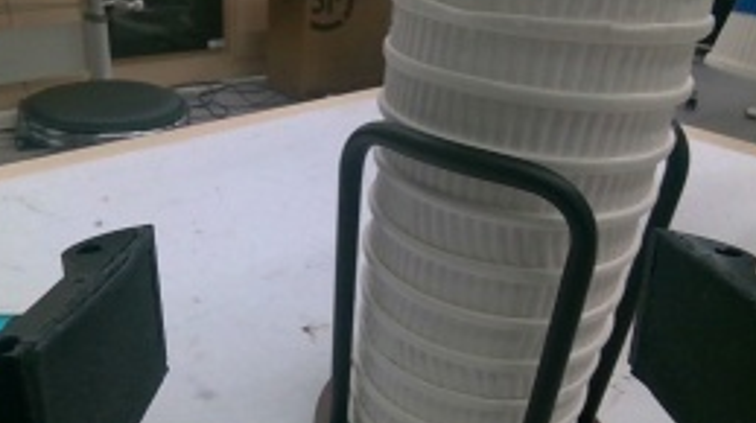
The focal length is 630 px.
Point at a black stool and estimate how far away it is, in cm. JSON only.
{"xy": [94, 112], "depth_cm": 118.8}
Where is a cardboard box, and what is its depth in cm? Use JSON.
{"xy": [331, 7], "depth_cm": 258.4}
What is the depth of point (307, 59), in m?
2.632
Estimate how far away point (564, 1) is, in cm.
12.5
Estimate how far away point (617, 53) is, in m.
0.130
